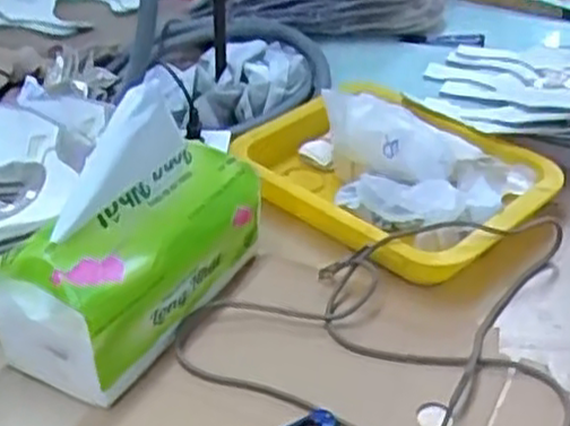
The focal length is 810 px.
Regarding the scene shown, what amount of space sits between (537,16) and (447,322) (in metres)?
0.553

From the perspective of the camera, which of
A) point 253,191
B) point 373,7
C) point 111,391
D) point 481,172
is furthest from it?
point 373,7

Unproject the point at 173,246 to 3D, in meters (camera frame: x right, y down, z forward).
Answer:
(-0.076, 0.023, 0.556)

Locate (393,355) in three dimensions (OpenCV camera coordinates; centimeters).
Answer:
(7.7, 10.1, 56.8)

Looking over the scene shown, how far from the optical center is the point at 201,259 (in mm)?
583

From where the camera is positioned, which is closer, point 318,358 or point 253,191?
point 318,358

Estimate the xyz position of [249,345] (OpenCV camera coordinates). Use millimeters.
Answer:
(-25, 94, 577)

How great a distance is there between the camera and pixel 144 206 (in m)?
0.546

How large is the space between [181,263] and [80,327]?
0.092 m

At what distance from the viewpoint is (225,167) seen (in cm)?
61.3

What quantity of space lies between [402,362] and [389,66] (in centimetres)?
41.8

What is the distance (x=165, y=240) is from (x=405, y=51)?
48.5 cm

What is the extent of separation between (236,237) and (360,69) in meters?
0.328

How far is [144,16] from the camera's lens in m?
0.655

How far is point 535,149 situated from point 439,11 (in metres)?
0.332

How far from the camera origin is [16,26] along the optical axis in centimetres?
103.3

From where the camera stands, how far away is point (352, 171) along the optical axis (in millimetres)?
712

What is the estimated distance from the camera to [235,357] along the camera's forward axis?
0.566m

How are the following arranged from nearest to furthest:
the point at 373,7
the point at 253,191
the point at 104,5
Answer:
the point at 253,191 < the point at 373,7 < the point at 104,5

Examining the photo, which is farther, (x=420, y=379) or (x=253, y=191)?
(x=253, y=191)

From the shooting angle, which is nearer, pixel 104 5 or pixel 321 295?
pixel 321 295

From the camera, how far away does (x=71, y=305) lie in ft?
1.618

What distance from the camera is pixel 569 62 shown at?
889 mm
